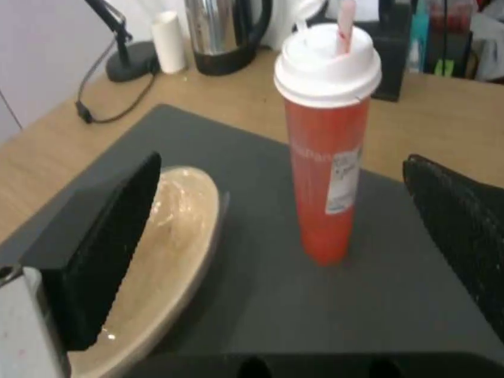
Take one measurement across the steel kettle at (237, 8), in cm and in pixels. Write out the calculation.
True size ≈ 18.5 cm
Edges: (186, 12), (271, 7)
Apparent size = sqrt((271 - 186)^2 + (12 - 7)^2) = 85 px
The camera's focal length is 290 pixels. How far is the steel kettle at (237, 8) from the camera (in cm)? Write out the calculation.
Depth = focal length * true size / apparent size = 290 * 18.5 / 85 = 63.1 cm
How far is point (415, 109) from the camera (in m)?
0.491
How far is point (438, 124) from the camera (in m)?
0.459
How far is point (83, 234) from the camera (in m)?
0.080
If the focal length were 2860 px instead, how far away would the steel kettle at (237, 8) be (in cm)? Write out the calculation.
Depth = focal length * true size / apparent size = 2860 * 18.5 / 85 = 622.5 cm
